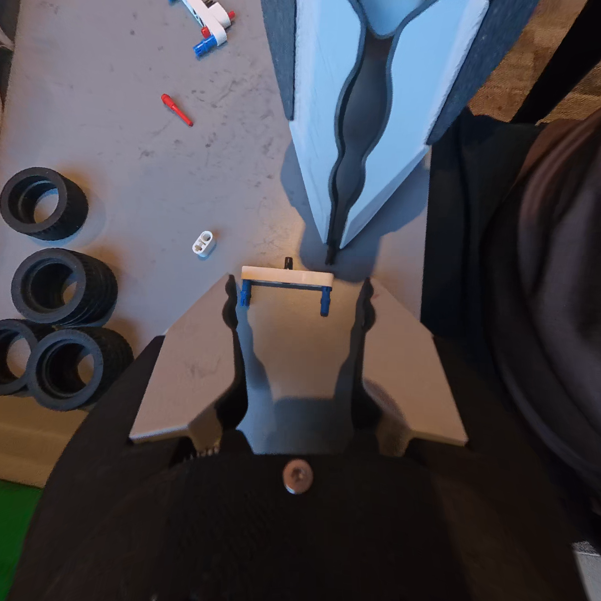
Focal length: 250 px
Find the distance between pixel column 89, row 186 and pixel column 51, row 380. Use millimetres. 122 mm
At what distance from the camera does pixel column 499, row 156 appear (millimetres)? 250 mm
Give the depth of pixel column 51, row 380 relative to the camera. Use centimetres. 13 cm
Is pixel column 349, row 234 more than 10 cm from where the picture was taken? Yep
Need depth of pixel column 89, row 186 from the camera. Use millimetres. 166 mm
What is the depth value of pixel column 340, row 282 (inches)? 6 in
